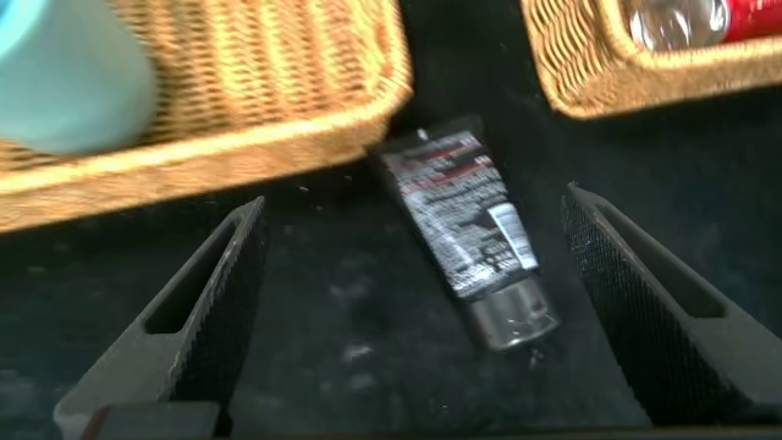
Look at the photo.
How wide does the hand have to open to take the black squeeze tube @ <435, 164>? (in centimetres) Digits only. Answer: 5
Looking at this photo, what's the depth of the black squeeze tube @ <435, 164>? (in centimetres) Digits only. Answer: 23
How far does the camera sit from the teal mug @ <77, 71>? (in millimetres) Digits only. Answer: 144
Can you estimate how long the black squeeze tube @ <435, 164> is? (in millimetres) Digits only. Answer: 130
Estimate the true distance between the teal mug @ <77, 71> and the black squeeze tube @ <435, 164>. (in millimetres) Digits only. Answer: 167
